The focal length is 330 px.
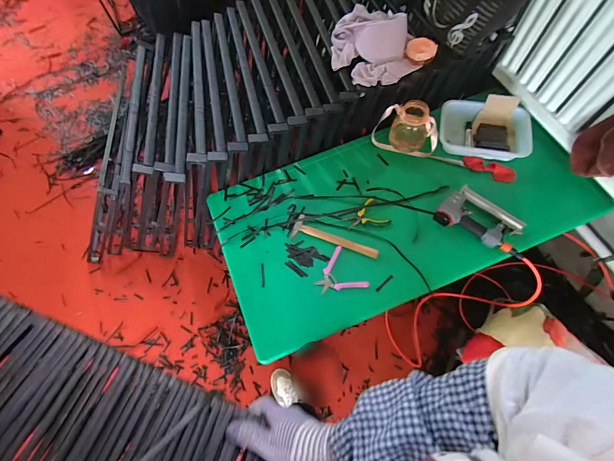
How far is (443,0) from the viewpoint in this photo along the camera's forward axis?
971 millimetres

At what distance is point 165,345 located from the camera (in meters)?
1.346

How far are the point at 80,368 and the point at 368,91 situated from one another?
997 millimetres

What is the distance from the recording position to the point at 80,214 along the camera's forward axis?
161.2cm

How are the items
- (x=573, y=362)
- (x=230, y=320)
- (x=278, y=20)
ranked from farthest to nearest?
(x=230, y=320) → (x=278, y=20) → (x=573, y=362)

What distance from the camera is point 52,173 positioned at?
168.9 cm

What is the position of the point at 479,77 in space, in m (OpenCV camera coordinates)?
(0.612, -0.540, 1.152)

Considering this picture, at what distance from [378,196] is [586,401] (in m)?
0.829

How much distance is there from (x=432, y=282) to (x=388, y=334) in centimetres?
39.6

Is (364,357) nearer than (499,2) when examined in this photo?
No

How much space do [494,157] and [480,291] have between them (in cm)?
57.4

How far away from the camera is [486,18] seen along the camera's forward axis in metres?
0.936

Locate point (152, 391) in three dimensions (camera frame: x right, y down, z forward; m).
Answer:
(-0.194, 0.202, 0.407)

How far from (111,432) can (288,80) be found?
39.36 inches

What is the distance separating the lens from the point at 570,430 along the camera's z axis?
22.2 centimetres

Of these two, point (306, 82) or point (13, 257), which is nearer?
point (306, 82)

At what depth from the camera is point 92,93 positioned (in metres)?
1.899

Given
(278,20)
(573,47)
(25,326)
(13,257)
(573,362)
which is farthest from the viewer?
(13,257)

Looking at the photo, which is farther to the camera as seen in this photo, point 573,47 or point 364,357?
point 364,357

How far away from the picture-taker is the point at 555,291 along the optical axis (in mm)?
1259

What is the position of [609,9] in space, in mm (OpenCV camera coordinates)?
(743, -544, 800)

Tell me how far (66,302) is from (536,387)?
1.722 m

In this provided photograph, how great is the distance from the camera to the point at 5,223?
1601mm
